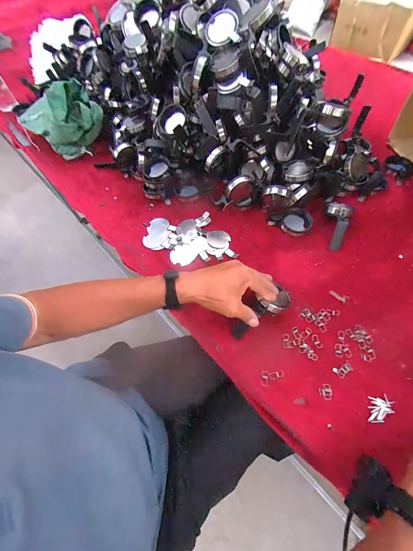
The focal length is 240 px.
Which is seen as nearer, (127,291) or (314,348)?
(127,291)

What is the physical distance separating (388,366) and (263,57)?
674 millimetres

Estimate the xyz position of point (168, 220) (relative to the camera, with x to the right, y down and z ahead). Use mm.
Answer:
(-91, -133, 575)

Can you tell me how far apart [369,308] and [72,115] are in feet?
2.892

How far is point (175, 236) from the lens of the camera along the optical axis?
0.547 metres

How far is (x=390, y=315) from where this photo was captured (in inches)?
17.65

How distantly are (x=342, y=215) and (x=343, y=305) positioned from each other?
194 mm

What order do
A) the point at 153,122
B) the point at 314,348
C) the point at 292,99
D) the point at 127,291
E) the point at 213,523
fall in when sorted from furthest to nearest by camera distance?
the point at 213,523 → the point at 153,122 → the point at 292,99 → the point at 314,348 → the point at 127,291

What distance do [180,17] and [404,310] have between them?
75.9cm

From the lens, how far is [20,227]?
170.2 cm

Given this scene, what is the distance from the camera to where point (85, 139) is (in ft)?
2.177

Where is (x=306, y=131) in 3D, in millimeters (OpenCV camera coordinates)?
(219, -314, 518)

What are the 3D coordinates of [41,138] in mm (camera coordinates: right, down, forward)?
(-486, -405, 700)

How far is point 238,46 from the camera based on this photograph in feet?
1.551

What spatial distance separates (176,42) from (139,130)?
19.8cm

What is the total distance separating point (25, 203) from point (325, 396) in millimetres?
2182

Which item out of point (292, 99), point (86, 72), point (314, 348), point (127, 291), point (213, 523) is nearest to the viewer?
point (127, 291)

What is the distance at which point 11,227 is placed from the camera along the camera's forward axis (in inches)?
66.22

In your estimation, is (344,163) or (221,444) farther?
(344,163)

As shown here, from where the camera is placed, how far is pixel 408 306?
0.453m

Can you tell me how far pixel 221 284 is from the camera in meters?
0.366

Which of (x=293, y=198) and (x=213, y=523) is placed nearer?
(x=293, y=198)

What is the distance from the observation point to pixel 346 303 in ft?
1.518
